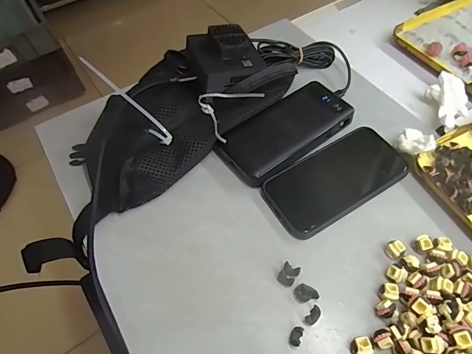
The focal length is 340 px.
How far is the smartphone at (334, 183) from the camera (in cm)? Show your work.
Opposite edges: (277, 218), (391, 145)
Physical size across the view ≈ 14.7 cm
Apparent size = √((391 − 277)² + (218 − 145)²) = 135 px
Distance from the camera = focal length × physical size / apparent size = 340 × 14.7 / 135 = 37.0 cm
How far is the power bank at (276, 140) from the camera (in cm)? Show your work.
Opposite edges: (229, 168), (336, 96)
Physical size across the view ≈ 15.0 cm
Apparent size = √((336 − 229)² + (168 − 96)²) = 129 px
Distance from the camera = focal length × physical size / apparent size = 340 × 15.0 / 129 = 39.5 cm
